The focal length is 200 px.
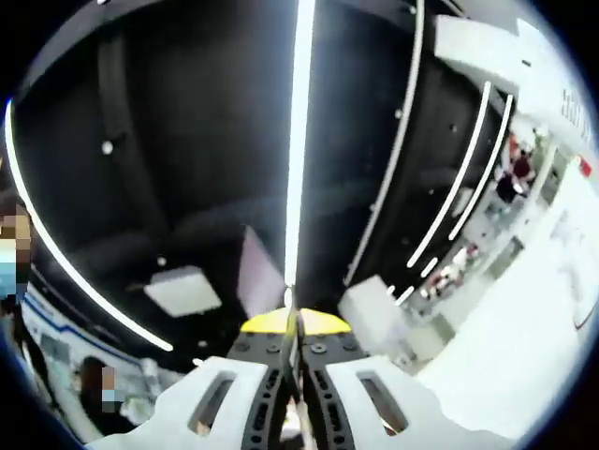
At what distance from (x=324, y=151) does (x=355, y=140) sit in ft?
1.40

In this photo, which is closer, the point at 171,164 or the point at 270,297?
the point at 270,297

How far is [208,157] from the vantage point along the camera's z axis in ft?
5.91

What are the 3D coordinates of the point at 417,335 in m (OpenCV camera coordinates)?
(1.886, 1.743, 2.350)

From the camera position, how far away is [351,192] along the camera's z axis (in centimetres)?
271.7

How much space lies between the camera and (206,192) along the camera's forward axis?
79.26 inches

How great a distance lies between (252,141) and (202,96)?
70.6 centimetres

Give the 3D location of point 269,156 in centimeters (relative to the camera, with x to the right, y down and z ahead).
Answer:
(-30.8, -73.0, 204.1)

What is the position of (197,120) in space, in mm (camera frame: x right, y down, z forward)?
(-944, -980, 1530)

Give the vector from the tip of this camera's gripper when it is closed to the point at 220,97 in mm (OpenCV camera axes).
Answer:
(-727, -1222, 1348)

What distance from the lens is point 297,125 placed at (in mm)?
1651

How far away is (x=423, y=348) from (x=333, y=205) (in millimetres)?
2665

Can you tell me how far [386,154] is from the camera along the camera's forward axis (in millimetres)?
2438

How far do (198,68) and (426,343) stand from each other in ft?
14.35

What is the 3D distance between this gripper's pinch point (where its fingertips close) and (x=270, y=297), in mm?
822

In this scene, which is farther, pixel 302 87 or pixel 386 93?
pixel 386 93

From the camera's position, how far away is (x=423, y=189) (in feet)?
10.18

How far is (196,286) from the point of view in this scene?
7.826 feet

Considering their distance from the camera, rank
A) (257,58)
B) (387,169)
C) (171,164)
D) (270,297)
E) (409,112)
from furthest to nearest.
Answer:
1. (387,169)
2. (409,112)
3. (171,164)
4. (257,58)
5. (270,297)

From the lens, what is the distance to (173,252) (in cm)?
222.1

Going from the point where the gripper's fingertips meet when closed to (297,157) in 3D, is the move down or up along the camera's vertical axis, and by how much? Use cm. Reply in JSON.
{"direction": "up", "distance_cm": 71.3}

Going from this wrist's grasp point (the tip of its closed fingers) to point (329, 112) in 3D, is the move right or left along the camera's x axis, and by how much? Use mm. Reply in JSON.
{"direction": "right", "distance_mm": 328}

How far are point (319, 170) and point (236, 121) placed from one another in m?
1.13

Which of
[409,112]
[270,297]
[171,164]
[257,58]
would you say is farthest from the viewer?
[409,112]

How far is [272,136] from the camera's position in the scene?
1.92 metres

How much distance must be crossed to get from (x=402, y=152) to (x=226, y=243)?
108.23 inches
